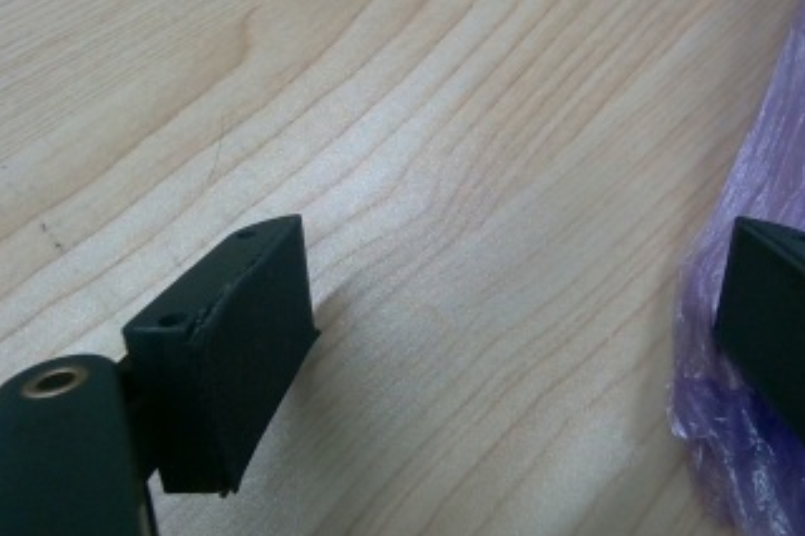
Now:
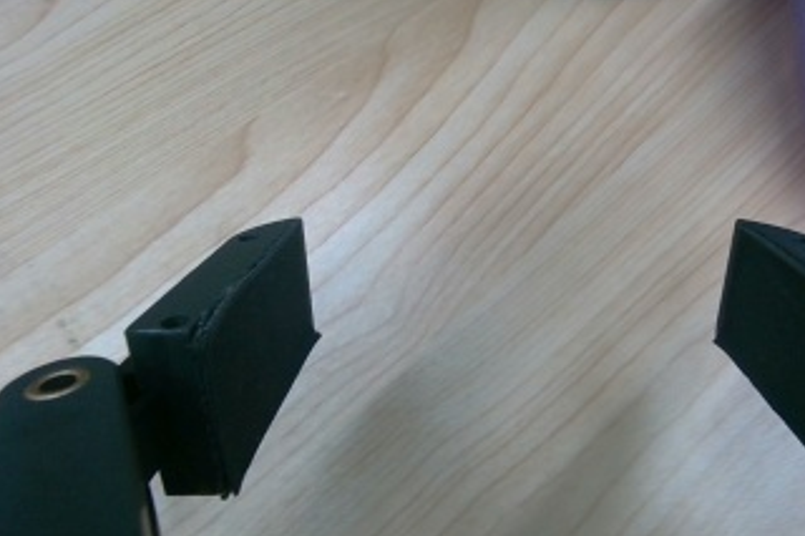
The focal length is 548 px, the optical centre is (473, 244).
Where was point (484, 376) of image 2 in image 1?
[536, 269]
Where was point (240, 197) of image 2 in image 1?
[244, 88]
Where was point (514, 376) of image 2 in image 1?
[571, 268]
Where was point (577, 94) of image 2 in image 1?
out of view
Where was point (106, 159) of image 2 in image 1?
[88, 53]
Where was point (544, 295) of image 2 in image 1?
[598, 183]
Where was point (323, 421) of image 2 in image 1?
[354, 323]
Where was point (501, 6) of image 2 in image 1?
out of view
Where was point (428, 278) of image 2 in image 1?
[465, 167]
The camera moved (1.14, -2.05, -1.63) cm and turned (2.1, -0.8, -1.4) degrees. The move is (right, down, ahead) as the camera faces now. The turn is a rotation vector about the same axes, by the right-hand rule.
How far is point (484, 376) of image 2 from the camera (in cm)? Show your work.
Same point in image 1: (536, 269)
Lens distortion: small
Without the rotation = (536, 269) rotated by (-2.1, 0.8, 1.4) degrees = (543, 291)
Disparity in y = 291 − 376 = -85 px
Pixels from centre = 291 − 244 = 47 px
Depth = (focal length × move down − pixels from centre × move ahead) ÷ disparity = (548 × (-2.05) − 47 × (-1.63)) ÷ (-85) = (-1123.4 − (-76.61)) ÷ (-85) = -1046.79 ÷ (-85) = 12.3 cm
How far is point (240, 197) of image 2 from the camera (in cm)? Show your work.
Same point in image 1: (244, 88)
Lens distortion: small
Without the rotation = (244, 88) rotated by (-2.1, 0.8, 1.4) degrees = (259, 105)
Disparity in y = 105 − 197 = -92 px
Pixels from centre = 105 − 244 = -139 px
Depth = (focal length × move down − pixels from centre × move ahead) ÷ disparity = (548 × (-2.05) − (-139) × (-1.63)) ÷ (-92) = (-1123.4 − 226.57) ÷ (-92) = -1349.97 ÷ (-92) = 14.7 cm
